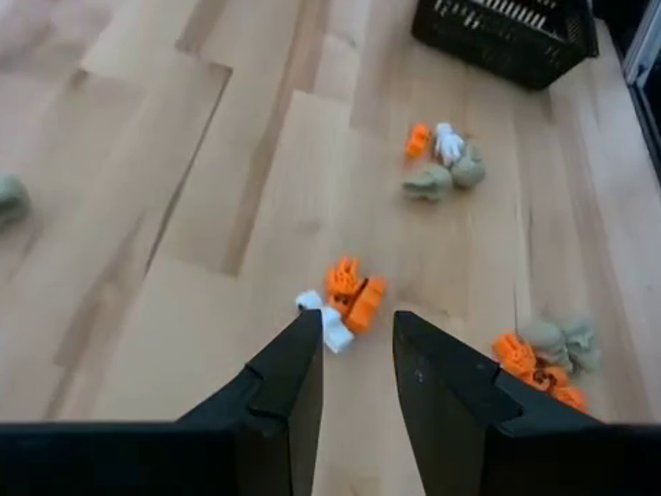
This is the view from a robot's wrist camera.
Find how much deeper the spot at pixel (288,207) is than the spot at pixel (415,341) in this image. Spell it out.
One hundred seventy-four millimetres.
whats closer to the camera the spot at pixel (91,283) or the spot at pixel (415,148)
The spot at pixel (91,283).
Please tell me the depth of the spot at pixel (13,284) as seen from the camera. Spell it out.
One hundred ninety-eight millimetres.
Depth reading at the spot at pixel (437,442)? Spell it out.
Seventy-eight millimetres.
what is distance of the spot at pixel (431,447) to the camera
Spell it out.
Eighty-one millimetres.
